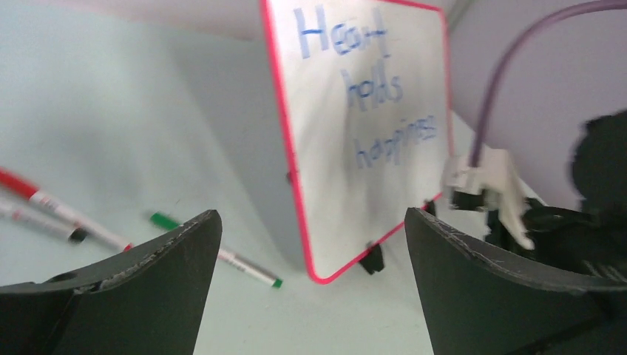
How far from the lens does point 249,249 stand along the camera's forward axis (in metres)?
0.332

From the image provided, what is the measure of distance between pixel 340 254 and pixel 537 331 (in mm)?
271

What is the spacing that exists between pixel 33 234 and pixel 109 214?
5.5 cm

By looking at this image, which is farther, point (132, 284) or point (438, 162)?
point (438, 162)

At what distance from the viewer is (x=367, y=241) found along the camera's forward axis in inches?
14.21

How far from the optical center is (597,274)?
0.214 metres

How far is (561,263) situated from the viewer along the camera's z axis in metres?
0.228

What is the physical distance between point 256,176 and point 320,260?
154mm

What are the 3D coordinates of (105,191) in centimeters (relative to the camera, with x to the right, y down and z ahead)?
(-20.9, 1.4, 31.3)

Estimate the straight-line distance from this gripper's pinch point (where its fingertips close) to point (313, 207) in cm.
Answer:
14.6

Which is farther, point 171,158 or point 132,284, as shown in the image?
point 171,158

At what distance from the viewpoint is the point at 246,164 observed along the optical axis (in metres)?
0.418

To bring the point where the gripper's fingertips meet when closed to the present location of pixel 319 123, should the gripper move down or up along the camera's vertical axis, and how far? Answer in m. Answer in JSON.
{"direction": "up", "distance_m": 0.069}

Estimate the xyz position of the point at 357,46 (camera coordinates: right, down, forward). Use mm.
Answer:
(43, -135, 327)

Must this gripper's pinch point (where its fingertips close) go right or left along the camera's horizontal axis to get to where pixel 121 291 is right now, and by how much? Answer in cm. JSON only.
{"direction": "left", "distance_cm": 4.3}

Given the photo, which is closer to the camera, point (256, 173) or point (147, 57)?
point (256, 173)

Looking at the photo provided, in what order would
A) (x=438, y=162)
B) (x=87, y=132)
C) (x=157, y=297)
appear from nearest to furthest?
(x=157, y=297), (x=87, y=132), (x=438, y=162)

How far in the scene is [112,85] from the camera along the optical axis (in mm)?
419

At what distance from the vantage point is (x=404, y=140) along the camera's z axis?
0.408 metres

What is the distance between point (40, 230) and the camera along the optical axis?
10.42 inches

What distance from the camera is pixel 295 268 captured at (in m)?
0.338

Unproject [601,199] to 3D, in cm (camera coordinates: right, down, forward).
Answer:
(15.0, 1.1, 16.5)

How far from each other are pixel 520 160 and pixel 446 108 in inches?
16.10

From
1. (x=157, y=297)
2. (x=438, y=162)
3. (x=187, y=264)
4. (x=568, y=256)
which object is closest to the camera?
(x=157, y=297)

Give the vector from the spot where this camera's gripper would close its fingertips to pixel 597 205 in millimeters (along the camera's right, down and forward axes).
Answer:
(151, -4, 18)

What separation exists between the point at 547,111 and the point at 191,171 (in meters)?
0.770

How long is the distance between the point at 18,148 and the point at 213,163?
0.186 metres
